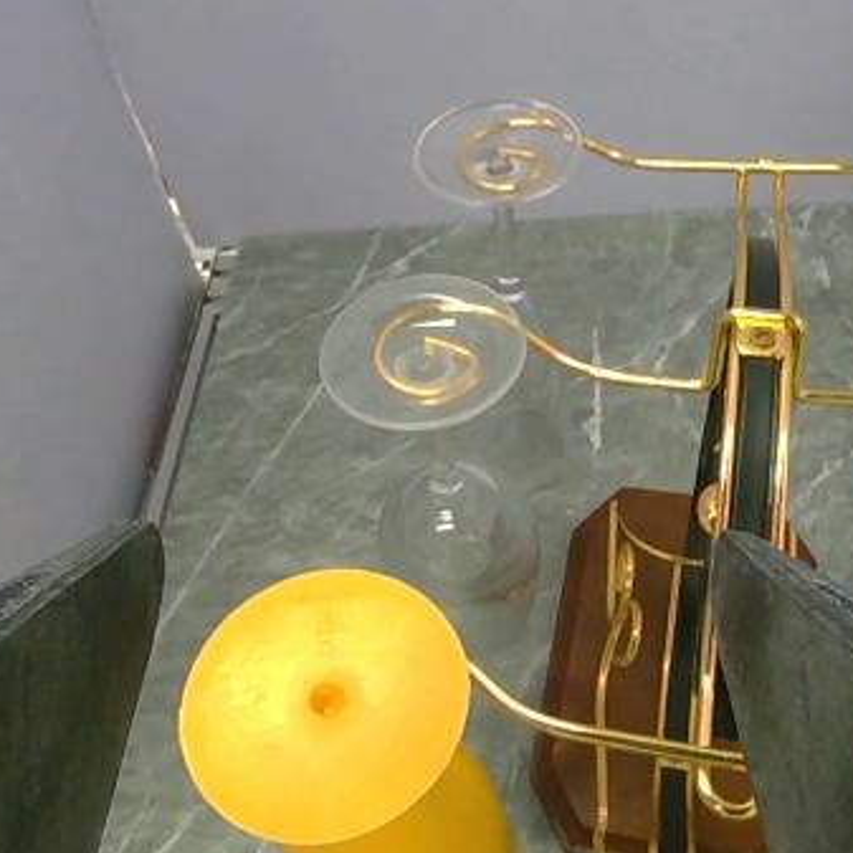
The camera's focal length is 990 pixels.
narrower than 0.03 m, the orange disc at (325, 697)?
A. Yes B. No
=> B
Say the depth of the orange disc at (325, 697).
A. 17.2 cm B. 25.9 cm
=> B
